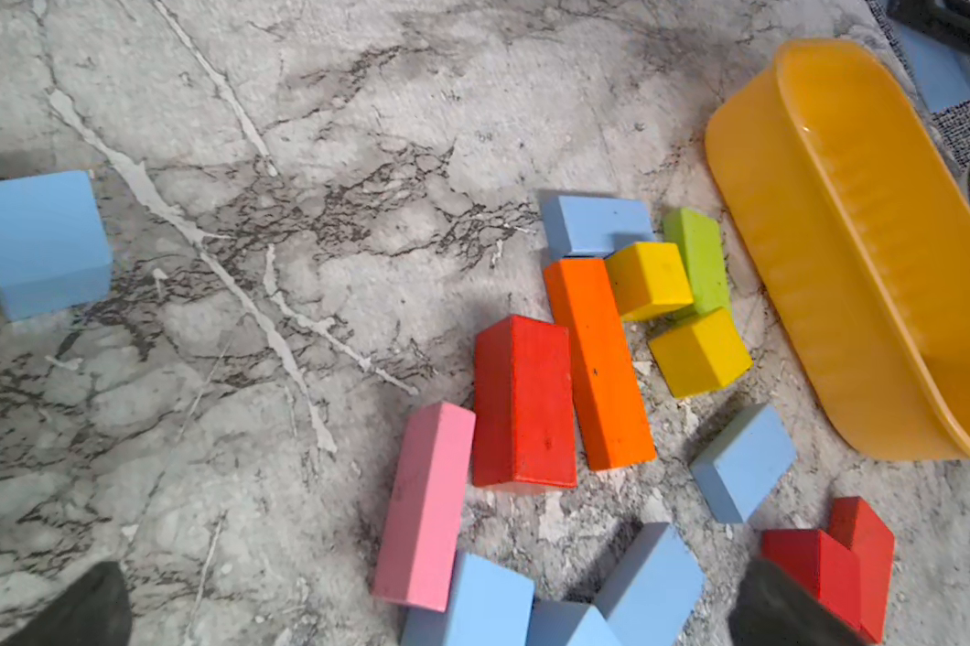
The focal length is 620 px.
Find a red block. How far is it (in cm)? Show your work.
Position in the image: (522, 454)
Edges: (474, 404), (572, 404)
Size in pixels = 572 − 474 = 98 px
Physical size ≈ 3.7 cm
Depth = focal length × physical size ÷ size in pixels = 620 × 3.7 ÷ 98 = 23.4 cm
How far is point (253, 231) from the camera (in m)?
0.230
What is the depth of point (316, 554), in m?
0.200
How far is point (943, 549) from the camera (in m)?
0.360
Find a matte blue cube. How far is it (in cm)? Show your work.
Position in the image: (39, 225)
Edges: (27, 178), (63, 308)
Size in pixels = √((63 − 27)² + (308 − 178)²) = 135 px
Physical size ≈ 3.7 cm
Depth = focal length × physical size ÷ size in pixels = 620 × 3.7 ÷ 135 = 17.0 cm
